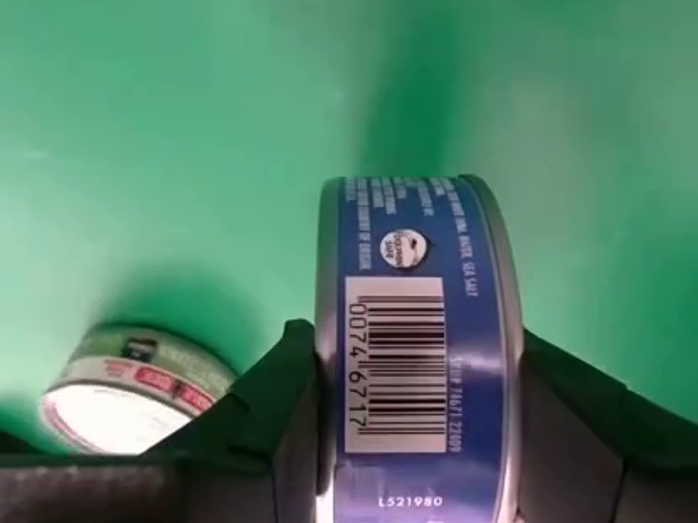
how far away is the spot at pixel (490, 68) from the blue tin located at (412, 352)
A rough figure will do. 9 centimetres
how far away is the spot at pixel (500, 34) from the spot at pixel (120, 315)
A rough figure will do. 19 centimetres
how far away is the spot at pixel (465, 29) from the spot at pixel (123, 369)
A rough figure will do. 19 centimetres
how far away is the spot at pixel (386, 76) from the spot at pixel (633, 295)
A rough figure will do. 12 centimetres
What depth would a depth sensor at the camera report for the blue tin located at (412, 352)? A rough figure will do. 9 centimetres
Check whether the distance from the camera to the spot at pixel (120, 315) is below 10 centimetres. True or false? false
